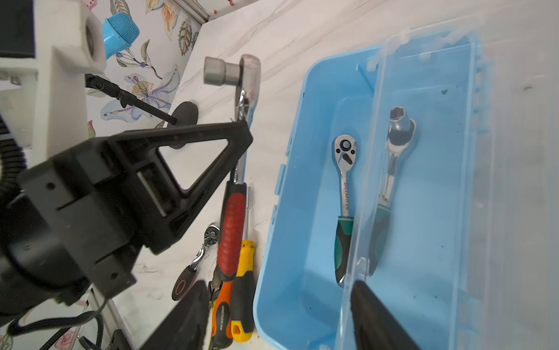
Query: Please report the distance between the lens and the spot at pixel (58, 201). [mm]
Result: 101 mm
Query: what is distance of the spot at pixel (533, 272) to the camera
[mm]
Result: 179 mm
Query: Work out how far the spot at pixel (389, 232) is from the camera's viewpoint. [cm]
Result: 24.1 cm
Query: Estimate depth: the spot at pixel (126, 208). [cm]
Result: 12.3 cm
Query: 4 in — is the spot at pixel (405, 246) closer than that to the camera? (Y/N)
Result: N
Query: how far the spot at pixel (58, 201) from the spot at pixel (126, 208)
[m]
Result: 0.027 m
